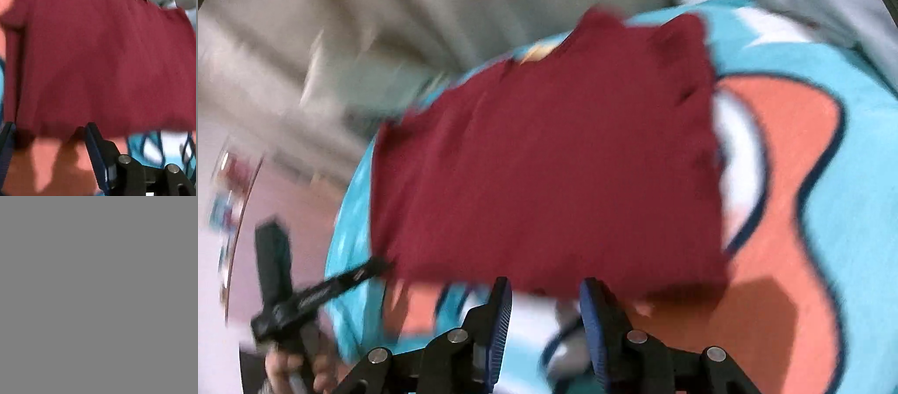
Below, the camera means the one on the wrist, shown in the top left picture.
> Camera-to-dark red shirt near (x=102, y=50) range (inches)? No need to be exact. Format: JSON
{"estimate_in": 7}
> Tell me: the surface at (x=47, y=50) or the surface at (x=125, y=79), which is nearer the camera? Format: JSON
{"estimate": "surface at (x=47, y=50)"}
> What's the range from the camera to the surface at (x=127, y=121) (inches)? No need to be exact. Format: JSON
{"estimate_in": 7}
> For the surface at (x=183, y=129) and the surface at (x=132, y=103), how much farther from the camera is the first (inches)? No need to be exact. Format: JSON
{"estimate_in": 2}
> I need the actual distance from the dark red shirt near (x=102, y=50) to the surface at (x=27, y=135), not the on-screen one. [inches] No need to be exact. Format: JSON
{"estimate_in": 4}
